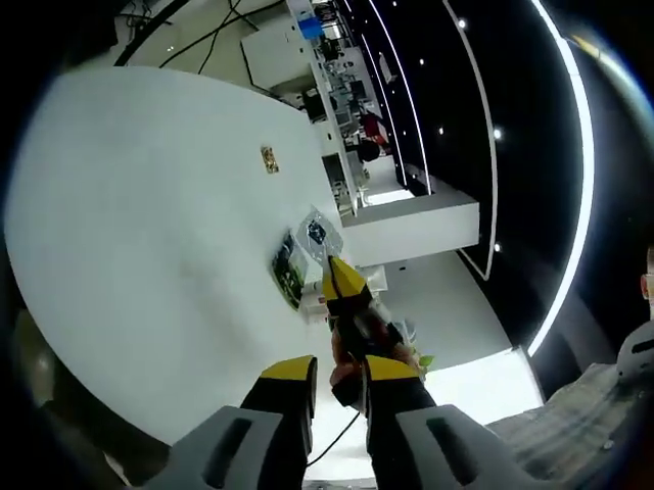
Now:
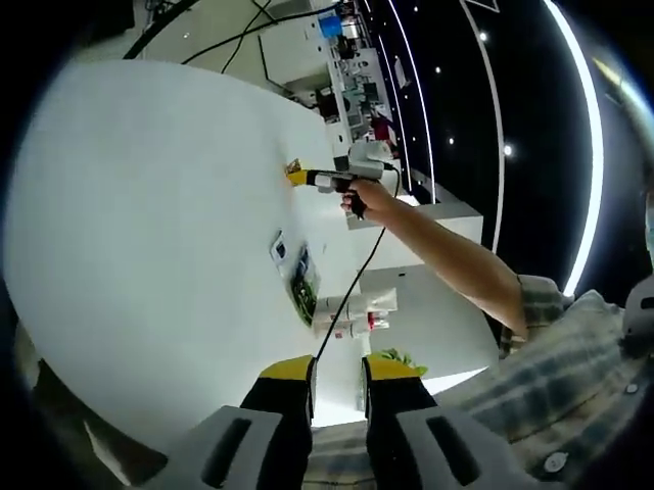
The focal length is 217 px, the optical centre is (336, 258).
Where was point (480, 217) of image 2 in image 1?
[476, 204]
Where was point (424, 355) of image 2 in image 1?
[430, 345]
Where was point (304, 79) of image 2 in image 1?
[289, 81]
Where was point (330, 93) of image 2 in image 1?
[316, 93]
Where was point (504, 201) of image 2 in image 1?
[498, 186]
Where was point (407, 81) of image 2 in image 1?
[392, 75]
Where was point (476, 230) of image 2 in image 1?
[473, 216]
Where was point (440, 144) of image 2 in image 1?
[432, 136]
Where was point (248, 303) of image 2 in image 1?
[224, 278]
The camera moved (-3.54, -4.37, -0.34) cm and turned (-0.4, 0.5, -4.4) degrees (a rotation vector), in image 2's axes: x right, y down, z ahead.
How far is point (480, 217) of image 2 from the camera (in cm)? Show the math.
Same point in image 1: (476, 204)
Lens distortion: too large to triangulate
Depth by eye ~ 256.1 cm
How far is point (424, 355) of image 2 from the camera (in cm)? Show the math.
Same point in image 1: (430, 345)
Lens distortion: too large to triangulate
Depth by eye ~ 242.6 cm
